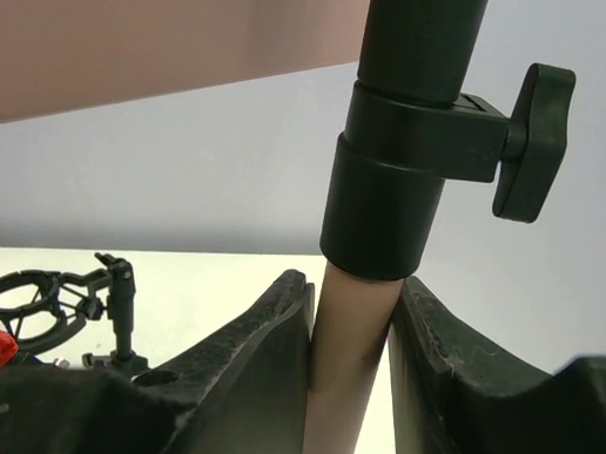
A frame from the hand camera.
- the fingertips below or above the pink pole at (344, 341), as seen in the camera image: above
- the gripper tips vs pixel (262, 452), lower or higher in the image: higher
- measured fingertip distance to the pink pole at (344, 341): 1.4 in
